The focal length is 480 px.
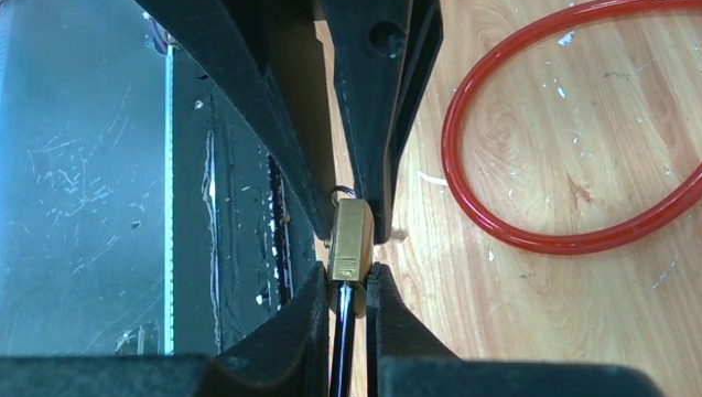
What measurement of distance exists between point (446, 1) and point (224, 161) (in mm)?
250

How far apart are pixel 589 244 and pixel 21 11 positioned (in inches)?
34.38

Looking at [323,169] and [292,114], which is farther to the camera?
[323,169]

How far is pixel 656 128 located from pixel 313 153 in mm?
254

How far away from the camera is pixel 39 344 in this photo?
0.522 m

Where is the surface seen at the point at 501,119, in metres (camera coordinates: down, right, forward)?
(-0.057, 0.111, 0.344)

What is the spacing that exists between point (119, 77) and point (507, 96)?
1.530 ft

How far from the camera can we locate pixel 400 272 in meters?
0.349

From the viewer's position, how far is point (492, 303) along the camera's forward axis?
311mm

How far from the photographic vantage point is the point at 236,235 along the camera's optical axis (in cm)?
43.3

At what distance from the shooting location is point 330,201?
0.160 metres

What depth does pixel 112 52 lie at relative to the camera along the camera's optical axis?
61.0 centimetres

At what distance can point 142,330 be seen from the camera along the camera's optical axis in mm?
453

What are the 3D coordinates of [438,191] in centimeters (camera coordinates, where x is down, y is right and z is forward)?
(-0.5, 6.5, 35.3)

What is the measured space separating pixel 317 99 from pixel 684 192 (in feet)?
0.771

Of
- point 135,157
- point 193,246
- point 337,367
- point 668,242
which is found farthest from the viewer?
point 135,157

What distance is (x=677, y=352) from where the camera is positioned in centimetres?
25.5

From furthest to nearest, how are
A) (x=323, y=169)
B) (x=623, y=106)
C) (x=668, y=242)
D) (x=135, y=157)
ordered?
(x=135, y=157) → (x=623, y=106) → (x=668, y=242) → (x=323, y=169)

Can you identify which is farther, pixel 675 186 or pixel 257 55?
pixel 675 186

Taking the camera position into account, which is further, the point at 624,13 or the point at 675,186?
the point at 624,13

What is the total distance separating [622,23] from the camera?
32.2 centimetres

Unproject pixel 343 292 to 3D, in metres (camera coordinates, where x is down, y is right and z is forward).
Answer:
(0.025, -0.002, 0.124)

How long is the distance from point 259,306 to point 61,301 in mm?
269
